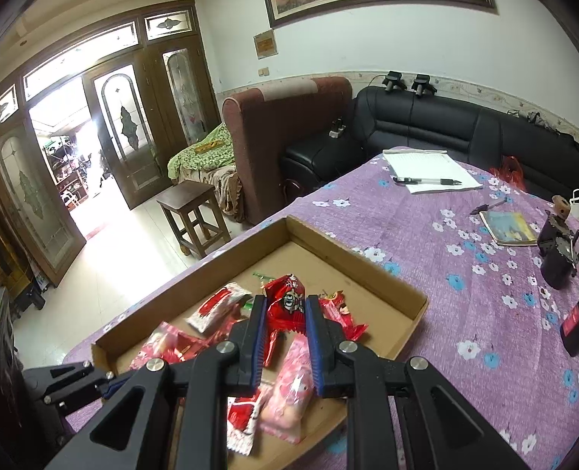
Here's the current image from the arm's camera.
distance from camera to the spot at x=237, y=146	1.22 metres
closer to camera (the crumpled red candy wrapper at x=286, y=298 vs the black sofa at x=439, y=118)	the crumpled red candy wrapper
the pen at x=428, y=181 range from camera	0.39 metres
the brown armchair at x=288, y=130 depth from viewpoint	1.27 metres
